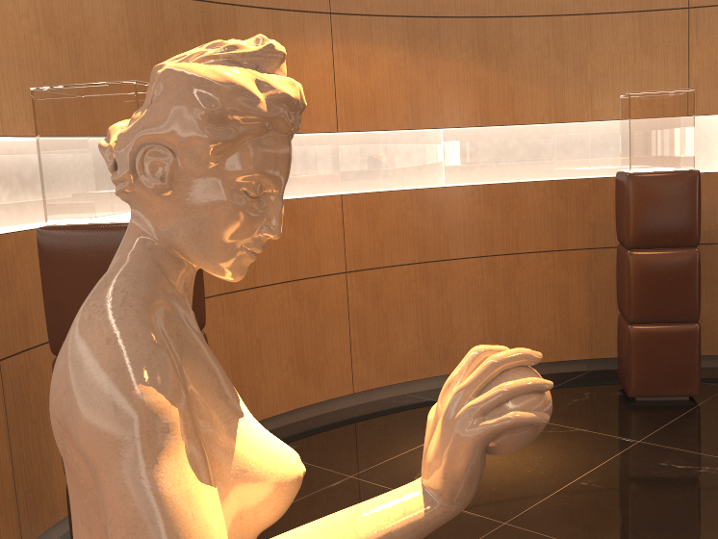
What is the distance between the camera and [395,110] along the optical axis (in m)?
5.75

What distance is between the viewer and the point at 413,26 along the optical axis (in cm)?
575

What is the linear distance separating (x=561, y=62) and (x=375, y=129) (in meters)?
1.46

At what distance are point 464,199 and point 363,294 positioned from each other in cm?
100

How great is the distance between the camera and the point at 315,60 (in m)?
5.42

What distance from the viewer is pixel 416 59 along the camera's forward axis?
578 centimetres

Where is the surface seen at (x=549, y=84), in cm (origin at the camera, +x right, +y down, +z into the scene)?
(135, -132, 603)

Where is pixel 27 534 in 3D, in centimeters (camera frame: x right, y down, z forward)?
(-143, 115, 375)

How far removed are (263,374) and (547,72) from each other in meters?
2.90

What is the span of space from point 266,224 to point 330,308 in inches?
184

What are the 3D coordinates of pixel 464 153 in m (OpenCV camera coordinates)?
(0.74, -0.81, 5.98)

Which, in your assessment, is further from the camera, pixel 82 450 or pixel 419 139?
pixel 419 139

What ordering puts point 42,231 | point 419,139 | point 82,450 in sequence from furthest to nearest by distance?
1. point 419,139
2. point 42,231
3. point 82,450

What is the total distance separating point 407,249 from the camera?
5.89 metres

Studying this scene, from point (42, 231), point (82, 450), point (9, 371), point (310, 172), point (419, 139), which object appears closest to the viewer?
point (82, 450)

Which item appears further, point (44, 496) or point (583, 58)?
point (583, 58)

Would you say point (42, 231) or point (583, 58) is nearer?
point (42, 231)

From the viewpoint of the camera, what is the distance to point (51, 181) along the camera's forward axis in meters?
3.17

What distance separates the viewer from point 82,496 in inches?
34.9

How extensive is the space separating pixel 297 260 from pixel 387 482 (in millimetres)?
1631

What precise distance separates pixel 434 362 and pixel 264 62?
5.24 metres

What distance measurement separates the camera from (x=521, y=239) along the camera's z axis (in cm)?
614

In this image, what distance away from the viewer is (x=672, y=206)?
5287mm
